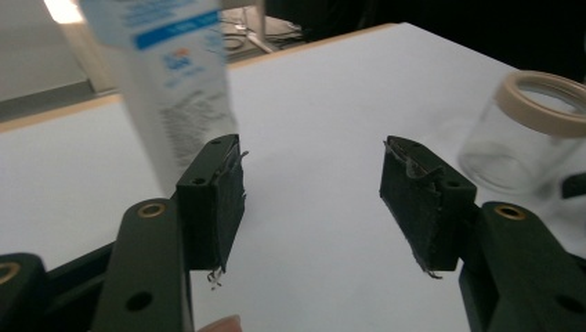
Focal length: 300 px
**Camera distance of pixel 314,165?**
30.6 centimeters.

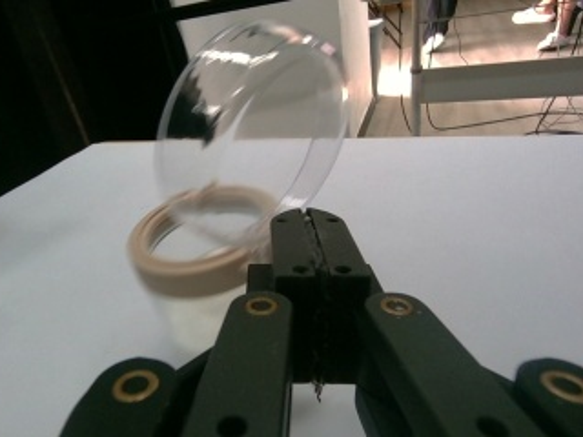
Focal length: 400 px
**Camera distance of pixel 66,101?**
135.7 centimeters.

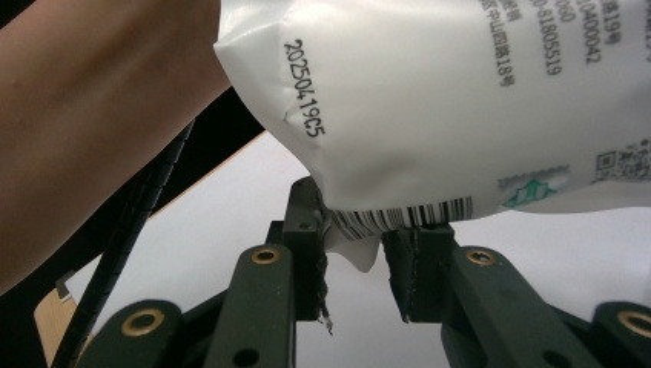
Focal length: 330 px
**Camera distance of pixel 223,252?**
29.0 centimeters.

